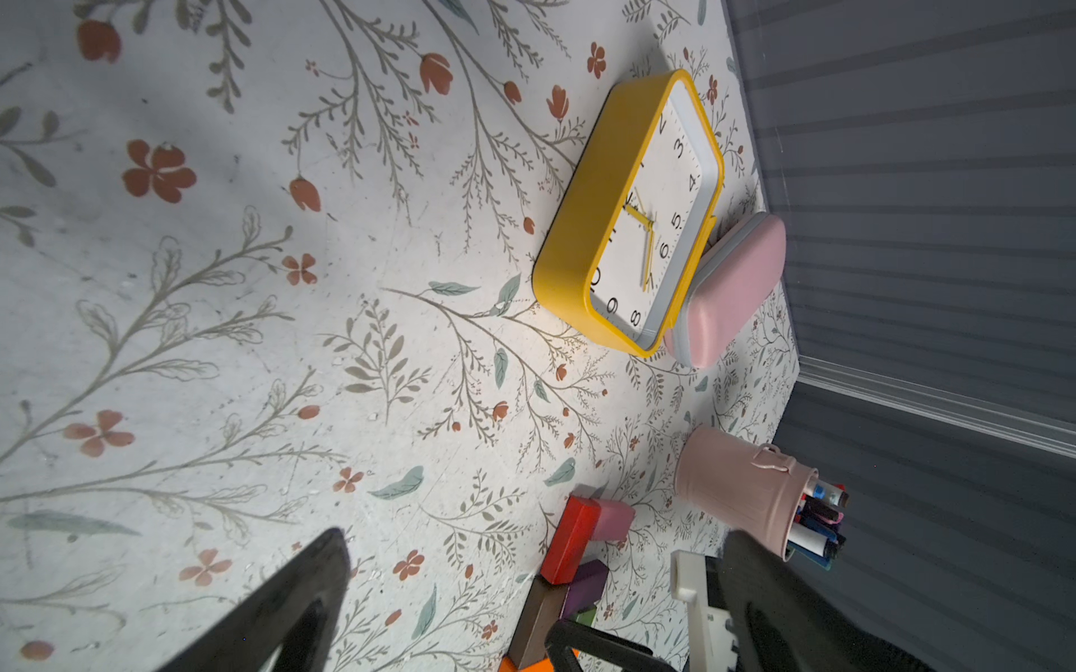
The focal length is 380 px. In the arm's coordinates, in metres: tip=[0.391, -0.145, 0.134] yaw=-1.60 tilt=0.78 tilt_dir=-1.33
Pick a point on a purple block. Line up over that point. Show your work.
Purple block: pixel (588, 584)
Going straight down, the gripper lands at: (367, 401)
Error right in the image ~ 0.154 m
Error up in the image ~ -0.205 m
Image right, in the arm's axes = (cos(yaw), sin(yaw)) = (cos(-1.60), sin(-1.60)) = (-0.029, -1.000)
Image up, in the arm's axes = (-sin(yaw), cos(yaw)) = (1.000, -0.029)
Move = error right * image right + error up * image up = 0.154 * (-0.029, -1.000) + (-0.205) * (1.000, -0.029) = (-0.209, -0.148) m
New position = tip + move = (0.391, -0.145) + (-0.209, -0.148) = (0.182, -0.293) m
Length of the move = sqrt((-0.209)**2 + (-0.148)**2) = 0.256 m
Already lined up (within 0.02 m)? 0.256 >= 0.02, so no
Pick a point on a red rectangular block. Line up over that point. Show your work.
Red rectangular block: pixel (580, 516)
Going straight down, the gripper lands at: (367, 401)
Error right in the image ~ 0.139 m
Error up in the image ~ -0.130 m
Image right, in the arm's axes = (cos(yaw), sin(yaw)) = (cos(-1.60), sin(-1.60)) = (-0.029, -1.000)
Image up, in the arm's axes = (-sin(yaw), cos(yaw)) = (1.000, -0.029)
Move = error right * image right + error up * image up = 0.139 * (-0.029, -1.000) + (-0.130) * (1.000, -0.029) = (-0.134, -0.135) m
New position = tip + move = (0.391, -0.145) + (-0.134, -0.135) = (0.257, -0.280) m
Length of the move = sqrt((-0.134)**2 + (-0.135)**2) = 0.190 m
Already lined up (within 0.02 m)? 0.190 >= 0.02, so no
